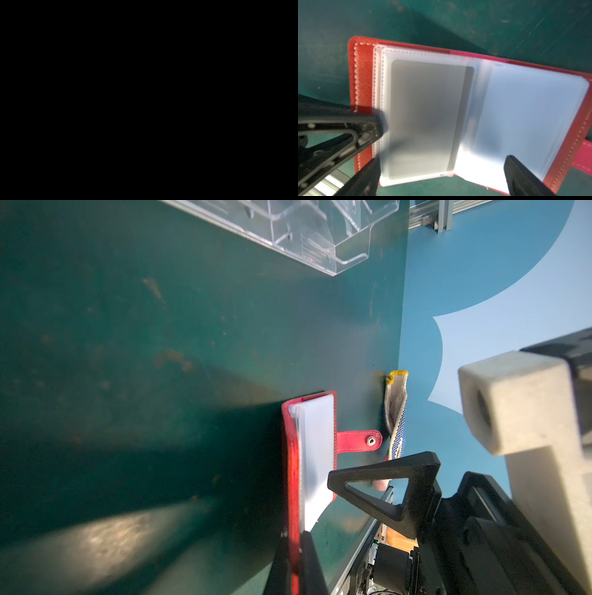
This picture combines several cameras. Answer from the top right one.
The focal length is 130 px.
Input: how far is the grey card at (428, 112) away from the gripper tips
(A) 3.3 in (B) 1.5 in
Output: (B) 1.5 in
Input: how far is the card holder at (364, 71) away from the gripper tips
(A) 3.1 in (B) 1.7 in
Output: (A) 3.1 in
